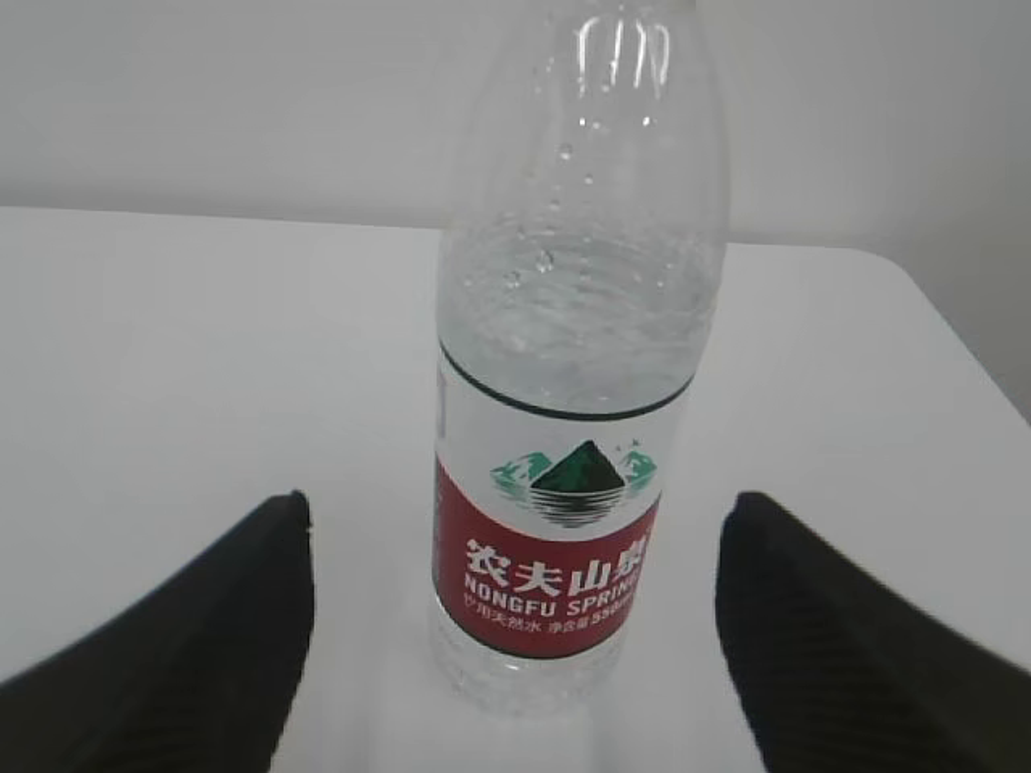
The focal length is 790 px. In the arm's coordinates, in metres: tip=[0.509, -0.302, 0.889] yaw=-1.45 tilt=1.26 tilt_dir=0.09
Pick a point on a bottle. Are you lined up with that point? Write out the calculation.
Bottle: pixel (585, 242)
Where the gripper would land, going straight down: below the image
Offset right in the image ≈ 0.015 m
Offset up in the image ≈ 0.058 m
Image right, in the arm's axes = (cos(yaw), sin(yaw)) = (cos(-1.45), sin(-1.45)) = (0.121, -0.993)
Image up, in the arm's axes = (-sin(yaw), cos(yaw)) = (0.993, 0.121)
Move = offset right * image right + offset up * image up = 0.015 * (0.121, -0.993) + 0.058 * (0.993, 0.121) = (0.059, -0.008) m
Goal = tip + move = (0.509, -0.302) + (0.059, -0.008) = (0.568, -0.310) m
Length of the move = sqrt(0.059^2 + (-0.008)^2) = 0.060 m
Lined up (within 0.02 m)? 0.060 >= 0.02, so no
